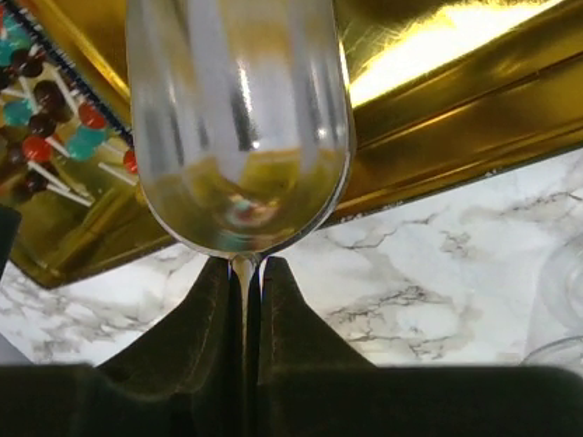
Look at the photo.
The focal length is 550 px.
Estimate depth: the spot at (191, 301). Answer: That's 109mm.
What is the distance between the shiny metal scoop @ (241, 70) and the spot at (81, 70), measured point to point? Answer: 81mm or so.
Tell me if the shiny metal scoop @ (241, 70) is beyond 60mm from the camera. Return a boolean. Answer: true
